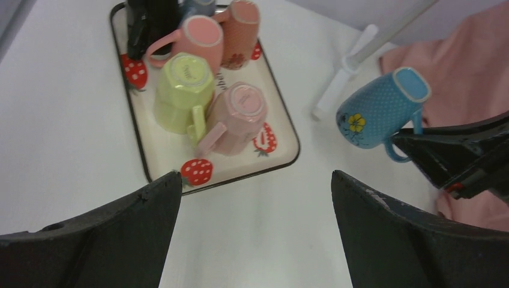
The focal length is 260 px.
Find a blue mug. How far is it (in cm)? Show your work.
Pixel: (384, 104)
Edges: (369, 148), (400, 67)
Size in the image = √((400 − 369)² + (148 − 67)²) = 87 px
Real size ≈ 11.2 cm
Depth = focal length × real size / size in the image = 260 × 11.2 / 87 = 33.5 cm
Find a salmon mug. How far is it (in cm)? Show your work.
Pixel: (197, 38)
Edges: (161, 38), (223, 47)
Size in the image = √((223 − 161)² + (47 − 38)²) = 63 px
Real size ≈ 8.8 cm
Depth = focal length × real size / size in the image = 260 × 8.8 / 63 = 36.3 cm
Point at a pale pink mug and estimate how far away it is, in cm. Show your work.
Pixel: (237, 110)
Edges: (208, 115), (258, 132)
Size in the image = √((258 − 208)² + (132 − 115)²) = 53 px
Real size ≈ 7.4 cm
Depth = focal length × real size / size in the image = 260 × 7.4 / 53 = 36.3 cm
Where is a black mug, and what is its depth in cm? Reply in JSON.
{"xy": [154, 16], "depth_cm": 37.3}
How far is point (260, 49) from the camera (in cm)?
52.1
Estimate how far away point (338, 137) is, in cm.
53.3
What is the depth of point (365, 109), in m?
0.335
